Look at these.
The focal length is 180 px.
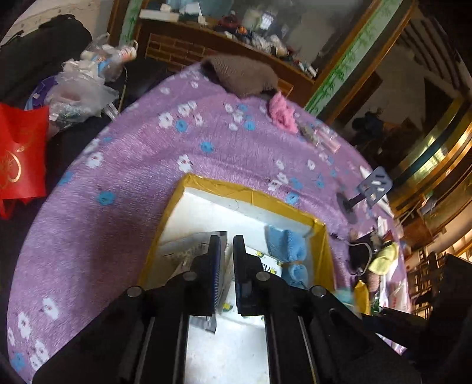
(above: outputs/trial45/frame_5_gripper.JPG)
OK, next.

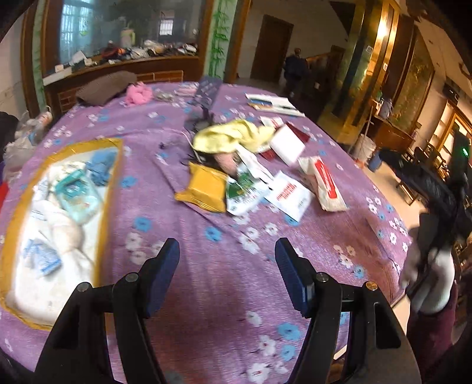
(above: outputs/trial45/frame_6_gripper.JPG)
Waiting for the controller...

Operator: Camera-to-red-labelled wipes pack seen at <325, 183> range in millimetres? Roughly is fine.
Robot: I'd say 291 mm.
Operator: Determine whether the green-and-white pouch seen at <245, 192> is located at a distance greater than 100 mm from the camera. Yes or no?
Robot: yes
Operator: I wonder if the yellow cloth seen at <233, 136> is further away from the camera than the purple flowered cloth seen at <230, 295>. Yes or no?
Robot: yes
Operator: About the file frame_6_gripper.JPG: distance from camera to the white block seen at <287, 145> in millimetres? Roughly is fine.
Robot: I'd say 363 mm.
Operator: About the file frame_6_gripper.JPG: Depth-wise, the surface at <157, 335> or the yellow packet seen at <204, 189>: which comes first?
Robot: The surface at <157, 335> is in front.
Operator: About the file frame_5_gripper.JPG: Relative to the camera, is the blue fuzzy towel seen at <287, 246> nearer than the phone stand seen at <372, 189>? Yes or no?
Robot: yes
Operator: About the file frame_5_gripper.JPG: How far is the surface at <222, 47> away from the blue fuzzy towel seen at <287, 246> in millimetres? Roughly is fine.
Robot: About 1077 mm apart.
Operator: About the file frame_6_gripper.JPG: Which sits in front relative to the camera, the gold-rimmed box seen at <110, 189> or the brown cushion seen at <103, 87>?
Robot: The gold-rimmed box is closest.
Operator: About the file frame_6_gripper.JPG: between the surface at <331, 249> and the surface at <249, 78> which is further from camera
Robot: The surface at <249, 78> is the farther one.
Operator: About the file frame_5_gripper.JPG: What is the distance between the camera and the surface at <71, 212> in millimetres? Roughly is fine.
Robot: Roughly 128 mm from the viewpoint.
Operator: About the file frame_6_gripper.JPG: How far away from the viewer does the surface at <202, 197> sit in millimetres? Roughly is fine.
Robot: Looks like 237 mm.
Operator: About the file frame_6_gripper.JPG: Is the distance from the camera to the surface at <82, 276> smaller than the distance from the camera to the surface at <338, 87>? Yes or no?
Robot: yes
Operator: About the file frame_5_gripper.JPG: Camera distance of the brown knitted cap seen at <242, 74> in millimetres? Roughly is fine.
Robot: The camera is 379 mm from the brown knitted cap seen at <242, 74>.
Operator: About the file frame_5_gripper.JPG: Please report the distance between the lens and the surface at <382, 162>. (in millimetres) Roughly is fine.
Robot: Close to 2241 mm.
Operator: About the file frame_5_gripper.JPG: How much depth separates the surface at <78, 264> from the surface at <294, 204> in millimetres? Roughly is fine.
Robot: 153 mm, approximately.
